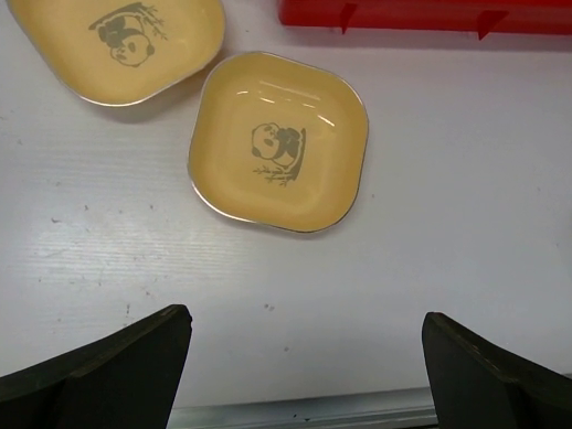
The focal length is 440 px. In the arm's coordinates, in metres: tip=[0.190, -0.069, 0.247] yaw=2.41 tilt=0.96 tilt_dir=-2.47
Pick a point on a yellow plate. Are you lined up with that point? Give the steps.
Yellow plate: at (116, 52)
Where the gripper would land, going straight down: (251, 303)
Offset right in the image ≈ -0.118 m
Offset up in the image ≈ 0.210 m
Image right, in the arm's axes = (cos(yaw), sin(yaw)) = (cos(2.41), sin(2.41)) = (-0.744, 0.668)
Image up, in the arm's axes = (-sin(yaw), cos(yaw)) = (-0.668, -0.744)
Move = offset right · image right + offset up · image up = -0.118 · (-0.744, 0.668) + 0.210 · (-0.668, -0.744) = (-0.052, -0.235) m
Goal = tip + move = (0.190, -0.069) + (-0.052, -0.235) = (0.138, -0.304) m
Length of the move = √((-0.052)² + (-0.235)²) = 0.241 m
Lined up (within 0.02 m)? 0.241 ≥ 0.02, so no
